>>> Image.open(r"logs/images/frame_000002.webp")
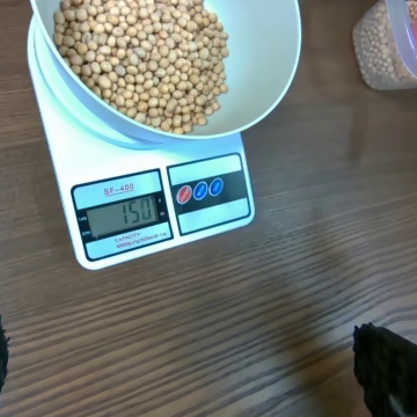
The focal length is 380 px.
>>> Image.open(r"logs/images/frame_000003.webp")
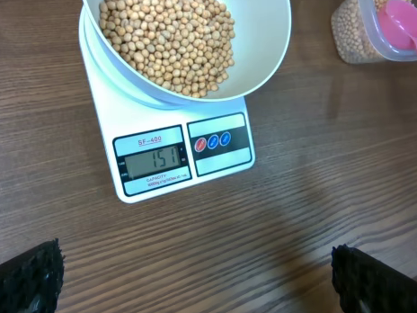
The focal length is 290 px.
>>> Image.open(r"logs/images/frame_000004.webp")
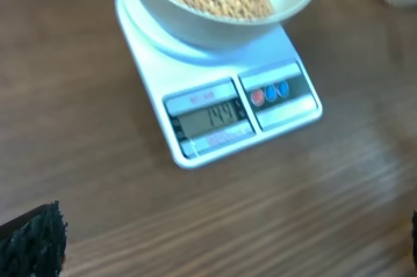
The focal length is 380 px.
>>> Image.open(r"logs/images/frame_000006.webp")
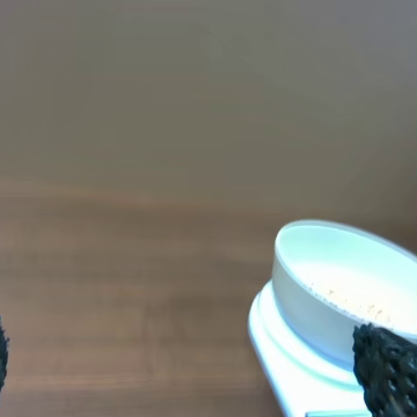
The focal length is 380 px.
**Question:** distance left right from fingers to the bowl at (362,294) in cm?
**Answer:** 18.8 right

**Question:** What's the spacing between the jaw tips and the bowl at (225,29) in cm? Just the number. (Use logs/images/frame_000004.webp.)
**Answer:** 19.8

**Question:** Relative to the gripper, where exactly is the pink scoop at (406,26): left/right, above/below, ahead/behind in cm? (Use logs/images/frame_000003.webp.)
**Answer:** 25.6 right; 5.9 up; 33.2 forward

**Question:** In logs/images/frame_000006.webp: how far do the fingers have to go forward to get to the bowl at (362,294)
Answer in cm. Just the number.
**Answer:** 25.5

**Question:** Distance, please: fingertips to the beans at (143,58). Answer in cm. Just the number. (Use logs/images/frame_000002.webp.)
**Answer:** 20.3

